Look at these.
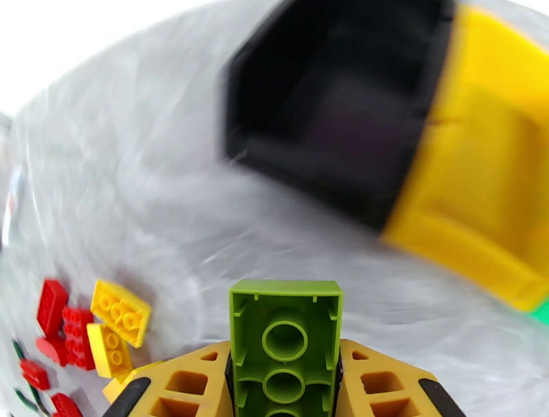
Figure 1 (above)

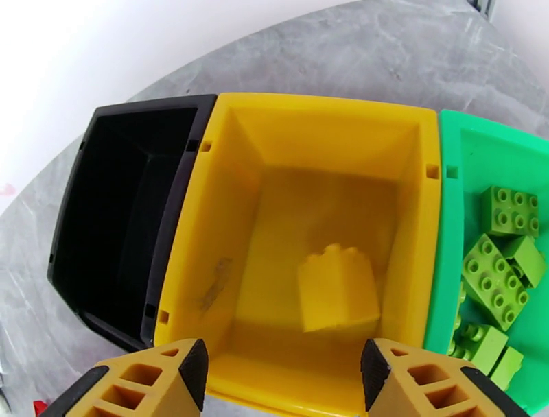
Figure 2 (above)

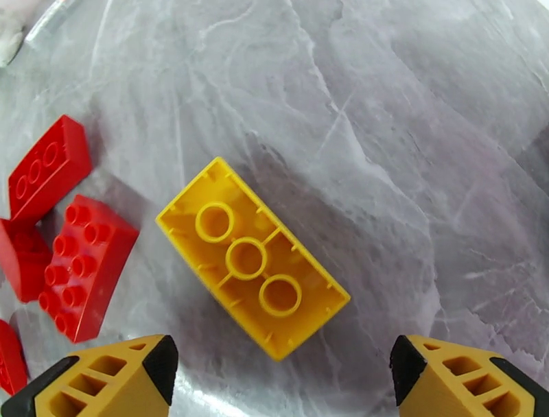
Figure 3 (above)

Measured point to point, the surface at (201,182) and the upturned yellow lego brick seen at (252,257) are 0.031 m apart.
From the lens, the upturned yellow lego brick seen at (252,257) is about 0.092 m away.
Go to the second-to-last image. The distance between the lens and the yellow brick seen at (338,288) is 0.153 m.
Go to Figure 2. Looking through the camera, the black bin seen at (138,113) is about 0.170 m away.
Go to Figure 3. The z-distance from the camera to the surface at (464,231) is 0.106 m.
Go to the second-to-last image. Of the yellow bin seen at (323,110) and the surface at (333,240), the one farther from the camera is the surface at (333,240).
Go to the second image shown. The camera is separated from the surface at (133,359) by 0.068 m.
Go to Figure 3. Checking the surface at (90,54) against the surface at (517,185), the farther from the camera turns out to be the surface at (90,54).
